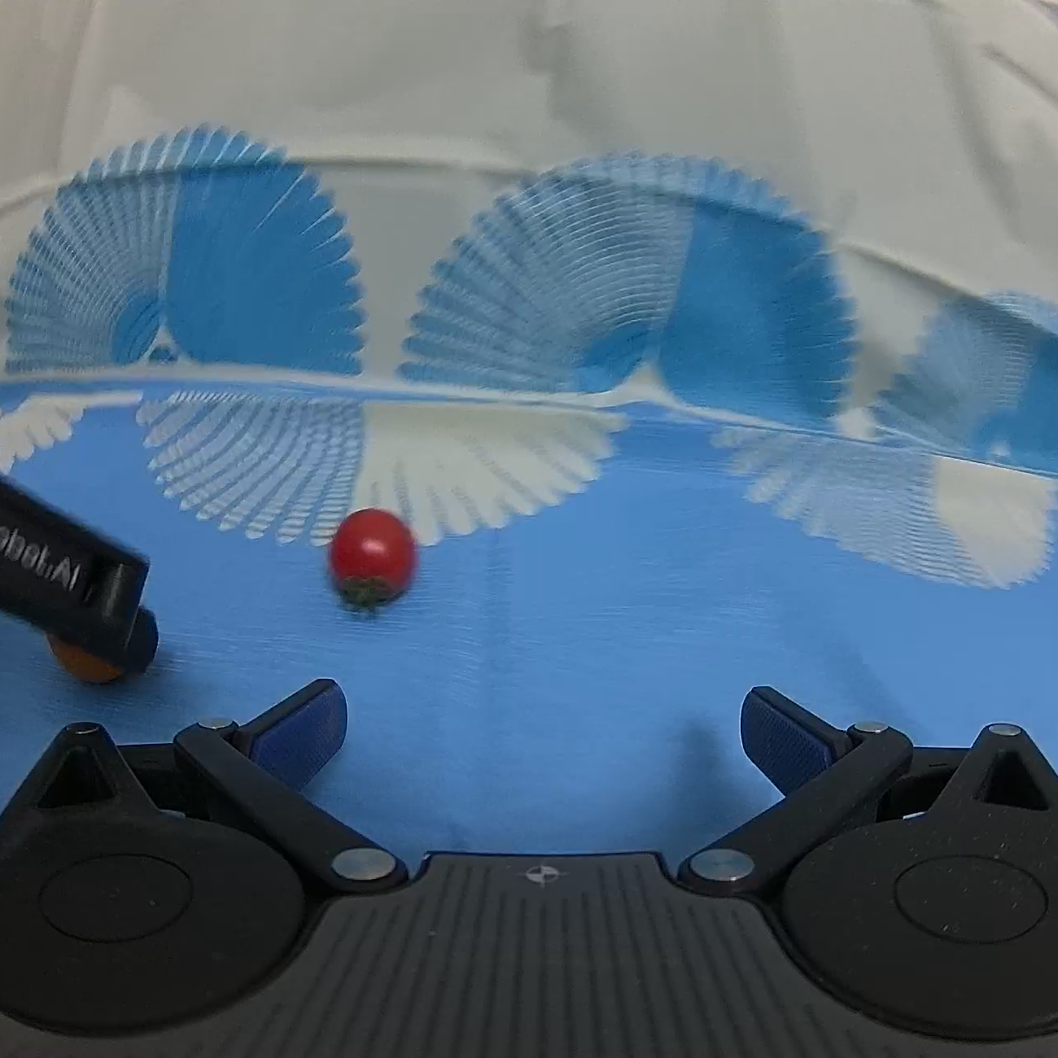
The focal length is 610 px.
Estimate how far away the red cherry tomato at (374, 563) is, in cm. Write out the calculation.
Actual size ~ 3.1 cm
Edges: (353, 513), (390, 599)
Apparent size = sqrt((390 - 353)**2 + (599 - 513)**2) = 94 px
Depth = focal length * actual size / apparent size = 610 * 3.1 / 94 = 20.1 cm
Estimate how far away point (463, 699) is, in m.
0.17
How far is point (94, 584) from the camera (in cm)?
9.8
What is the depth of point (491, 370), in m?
0.34
